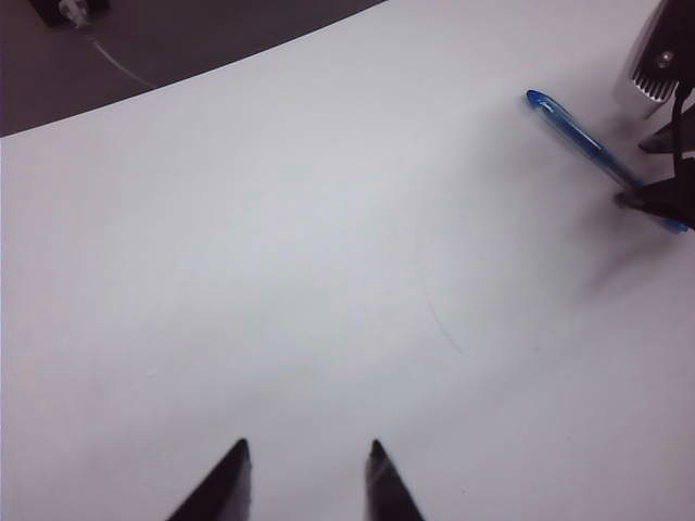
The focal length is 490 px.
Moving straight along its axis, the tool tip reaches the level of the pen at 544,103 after 30.0 cm.
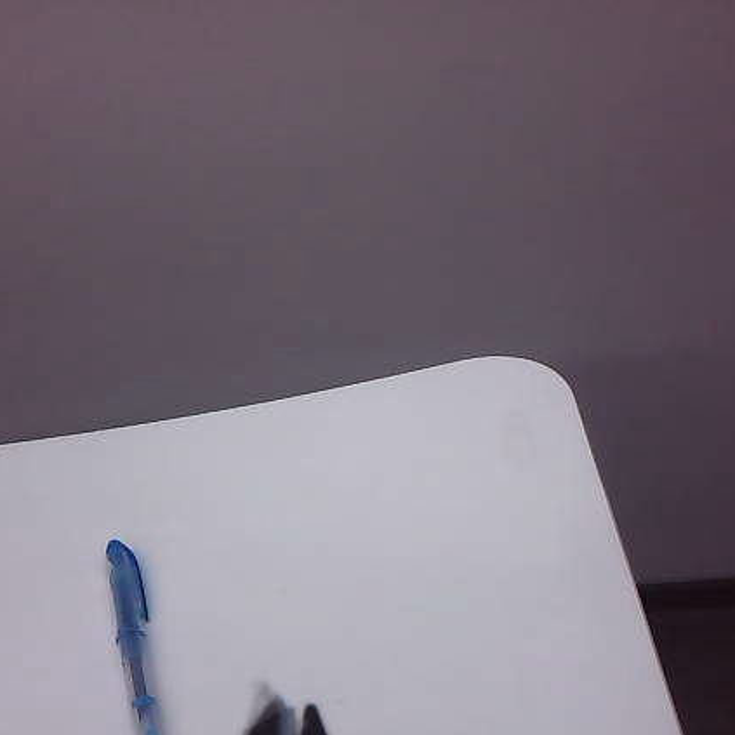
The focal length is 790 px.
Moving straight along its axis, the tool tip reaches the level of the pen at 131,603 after 21.0 cm.
